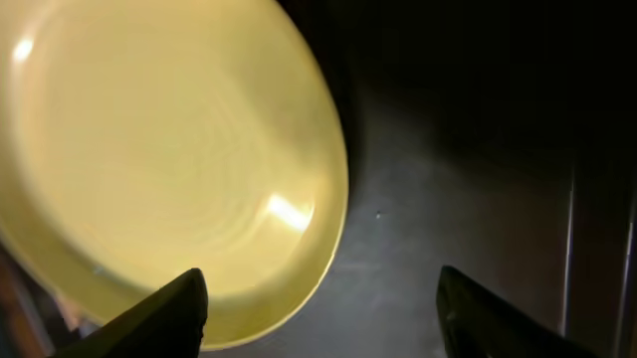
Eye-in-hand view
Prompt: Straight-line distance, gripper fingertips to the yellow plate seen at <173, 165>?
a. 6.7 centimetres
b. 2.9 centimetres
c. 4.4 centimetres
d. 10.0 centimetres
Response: d

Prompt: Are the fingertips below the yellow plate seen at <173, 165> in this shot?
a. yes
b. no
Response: a

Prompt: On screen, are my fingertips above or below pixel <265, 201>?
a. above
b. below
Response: b

